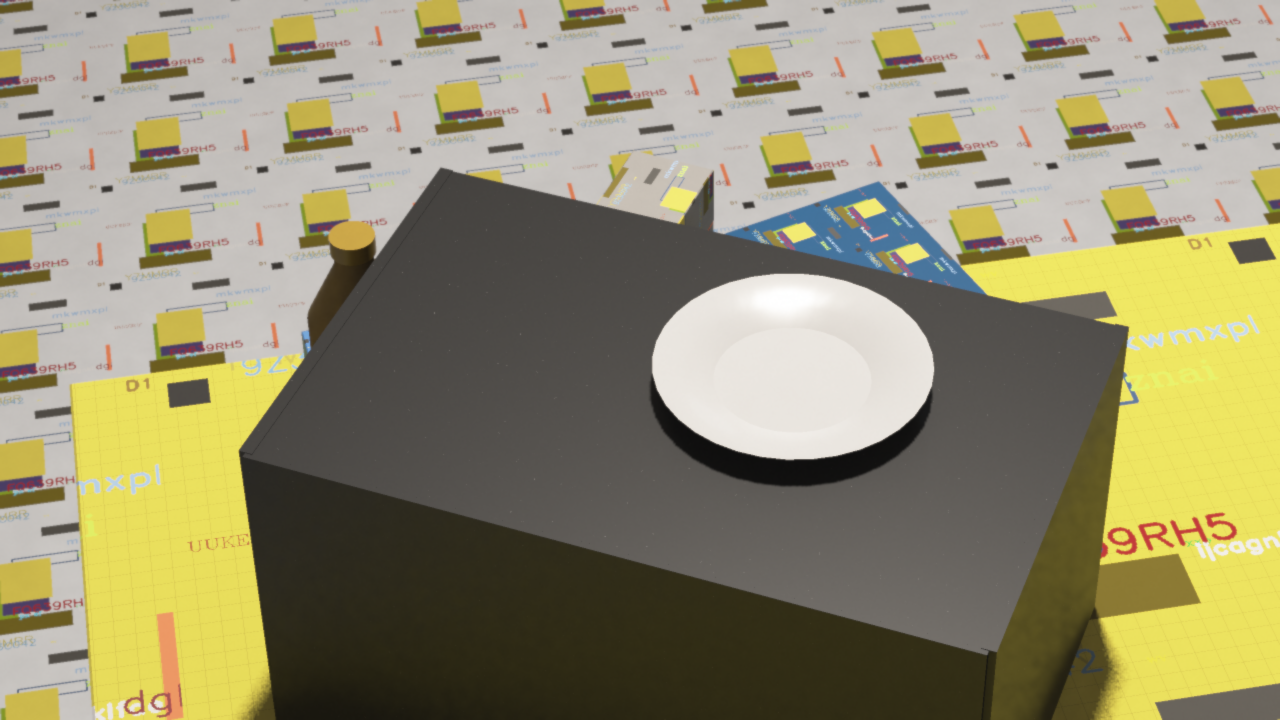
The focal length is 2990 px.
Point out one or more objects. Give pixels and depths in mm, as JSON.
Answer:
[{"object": "plate", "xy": [793, 366], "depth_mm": 1785}]

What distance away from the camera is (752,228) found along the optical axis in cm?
212.5

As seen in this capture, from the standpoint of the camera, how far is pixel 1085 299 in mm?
2208

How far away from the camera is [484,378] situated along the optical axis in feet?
5.86

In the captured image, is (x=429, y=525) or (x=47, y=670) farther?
(x=47, y=670)

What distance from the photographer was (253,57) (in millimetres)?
3678

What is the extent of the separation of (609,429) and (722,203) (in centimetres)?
171.5

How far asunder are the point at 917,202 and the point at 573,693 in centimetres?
176.1

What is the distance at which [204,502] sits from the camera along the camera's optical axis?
6.753 ft

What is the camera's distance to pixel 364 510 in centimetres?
172.8

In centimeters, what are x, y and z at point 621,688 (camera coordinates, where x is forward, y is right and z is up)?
(174.3, -1.1, -19.1)

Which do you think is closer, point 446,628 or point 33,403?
point 446,628

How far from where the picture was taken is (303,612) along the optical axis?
180.9 centimetres

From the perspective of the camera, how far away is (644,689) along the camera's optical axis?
1736mm

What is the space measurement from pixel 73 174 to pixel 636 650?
1945 millimetres

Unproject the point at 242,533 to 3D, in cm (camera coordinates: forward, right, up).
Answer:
(203.5, -27.0, -11.8)

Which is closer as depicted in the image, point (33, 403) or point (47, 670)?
point (47, 670)

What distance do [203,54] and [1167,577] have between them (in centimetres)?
198.1
